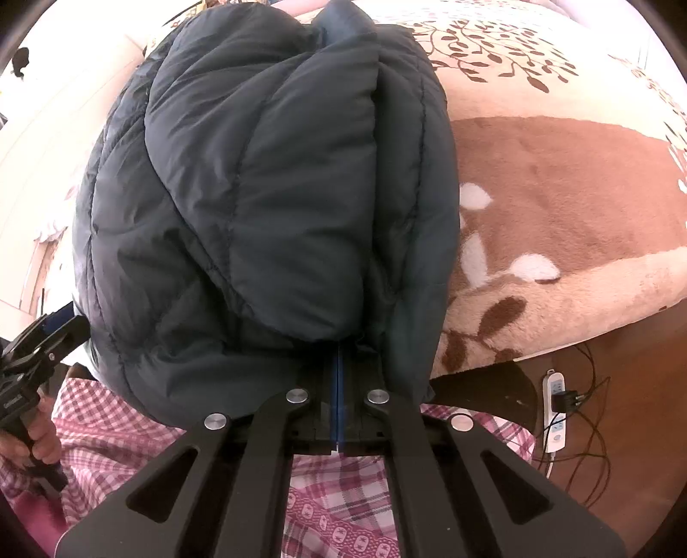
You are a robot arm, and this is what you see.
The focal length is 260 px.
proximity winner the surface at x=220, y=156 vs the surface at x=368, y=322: The surface at x=220, y=156
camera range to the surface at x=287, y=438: 6 cm
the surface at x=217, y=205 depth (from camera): 9 cm
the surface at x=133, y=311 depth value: 9 cm
